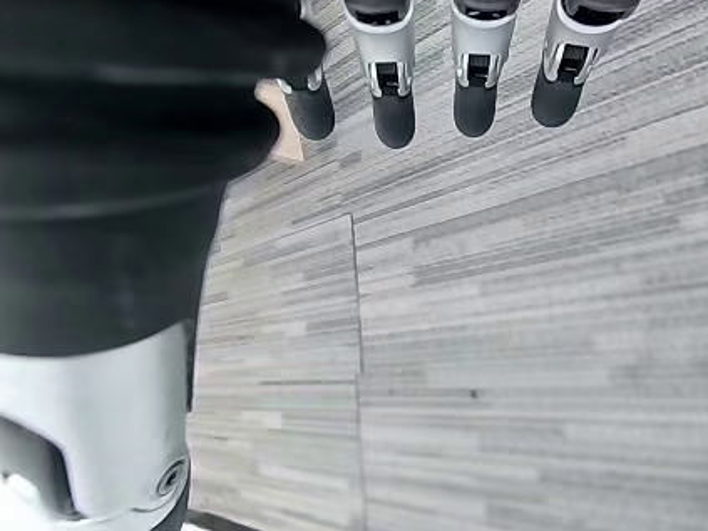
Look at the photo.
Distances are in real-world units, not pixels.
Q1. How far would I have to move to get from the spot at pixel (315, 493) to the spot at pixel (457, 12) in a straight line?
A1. Estimated: 1056 mm.

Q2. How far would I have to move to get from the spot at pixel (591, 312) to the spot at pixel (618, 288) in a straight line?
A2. Estimated: 43 mm.

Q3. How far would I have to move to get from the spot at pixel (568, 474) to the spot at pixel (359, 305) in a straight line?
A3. Estimated: 438 mm.

